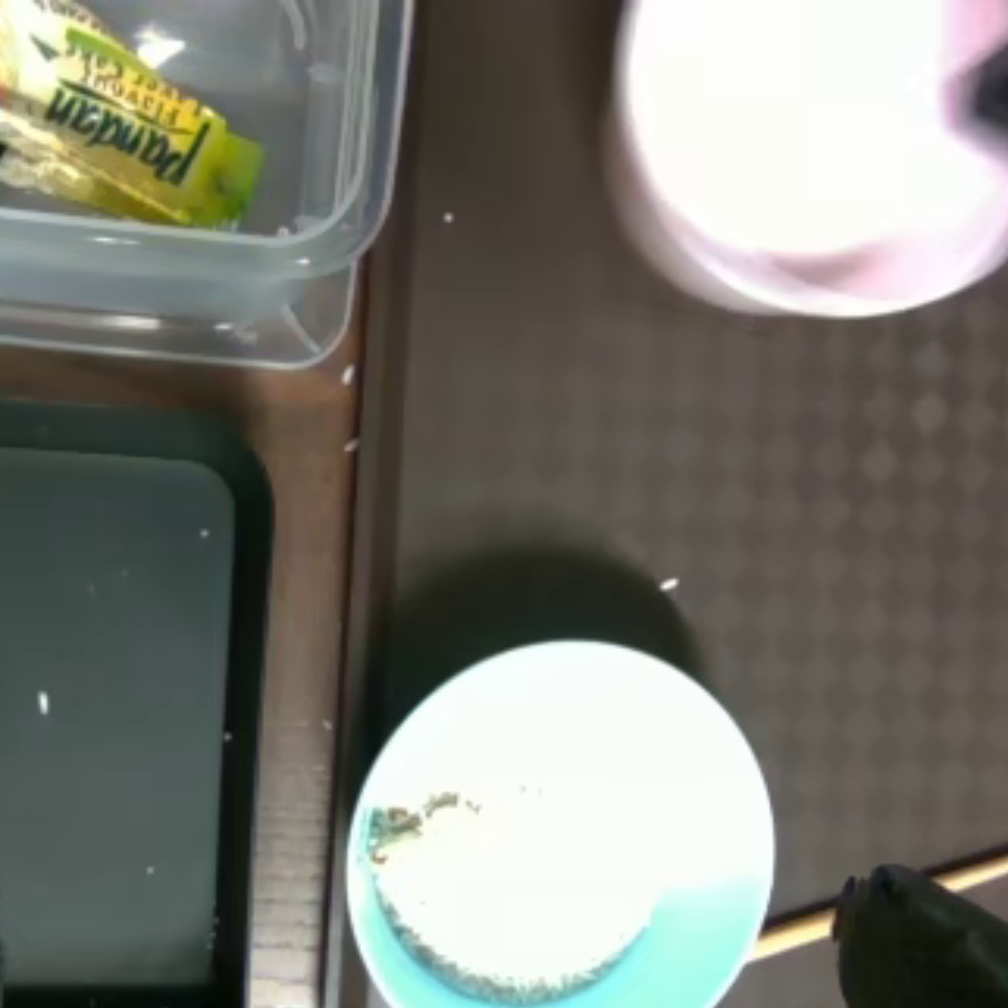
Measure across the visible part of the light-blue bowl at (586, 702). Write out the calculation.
Actual size ≈ 11.9 cm
Opposite edges: (349, 862), (771, 862)
Size in the image = 771 - 349 = 422 px
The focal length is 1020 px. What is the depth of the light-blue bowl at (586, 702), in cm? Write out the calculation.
Distance from the camera = focal length · actual size / size in the image = 1020 · 11.9 / 422 = 28.8 cm
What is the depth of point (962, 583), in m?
0.346
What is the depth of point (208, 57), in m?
0.300
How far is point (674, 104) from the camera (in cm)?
31.4
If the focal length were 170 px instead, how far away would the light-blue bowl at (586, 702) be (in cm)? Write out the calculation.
Distance from the camera = focal length · actual size / size in the image = 170 · 11.9 / 422 = 4.8 cm
